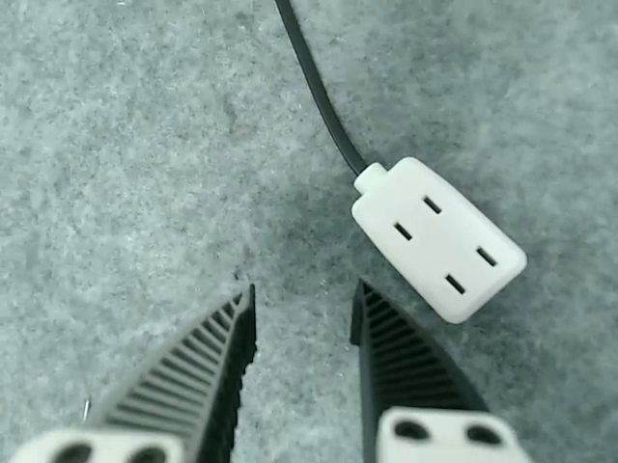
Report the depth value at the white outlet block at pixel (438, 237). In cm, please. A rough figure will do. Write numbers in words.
thirteen centimetres

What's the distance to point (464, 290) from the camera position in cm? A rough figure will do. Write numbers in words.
thirteen centimetres

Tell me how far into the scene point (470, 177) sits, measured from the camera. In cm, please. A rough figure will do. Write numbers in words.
fifteen centimetres

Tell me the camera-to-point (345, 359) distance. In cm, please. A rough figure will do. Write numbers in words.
fifteen centimetres

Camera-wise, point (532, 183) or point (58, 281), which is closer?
point (532, 183)

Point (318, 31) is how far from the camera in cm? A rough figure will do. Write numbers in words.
seventeen centimetres

